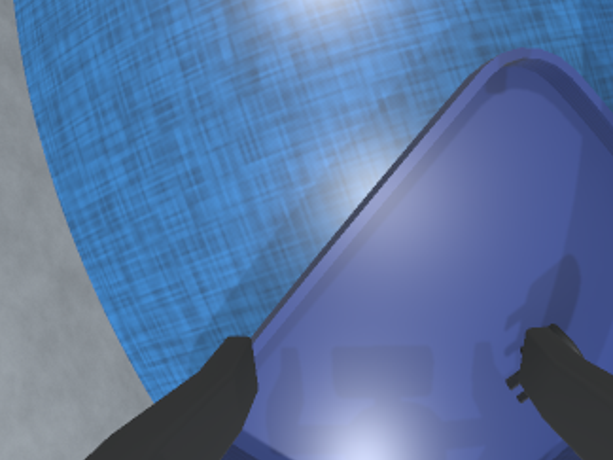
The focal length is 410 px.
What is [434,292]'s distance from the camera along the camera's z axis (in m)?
0.20

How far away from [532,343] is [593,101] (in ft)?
0.41

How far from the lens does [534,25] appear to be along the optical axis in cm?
17.3

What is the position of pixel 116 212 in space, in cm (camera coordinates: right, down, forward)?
(-11.0, -1.1, 21.8)

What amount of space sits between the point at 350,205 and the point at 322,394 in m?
0.11

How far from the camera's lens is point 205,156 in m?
0.21

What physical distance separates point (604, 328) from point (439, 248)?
0.413 ft

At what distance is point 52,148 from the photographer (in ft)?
0.70

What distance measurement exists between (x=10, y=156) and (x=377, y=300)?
1.976 ft

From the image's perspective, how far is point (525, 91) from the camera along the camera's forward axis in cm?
17.9

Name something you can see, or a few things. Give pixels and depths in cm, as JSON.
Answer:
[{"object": "tray", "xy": [458, 303], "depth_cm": 20.5}]

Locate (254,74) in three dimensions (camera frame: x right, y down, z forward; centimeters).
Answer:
(-2.8, -7.9, 19.5)

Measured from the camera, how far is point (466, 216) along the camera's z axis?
0.20 metres

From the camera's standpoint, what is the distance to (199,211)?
21.2 cm

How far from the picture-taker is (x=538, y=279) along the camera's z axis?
0.647 feet
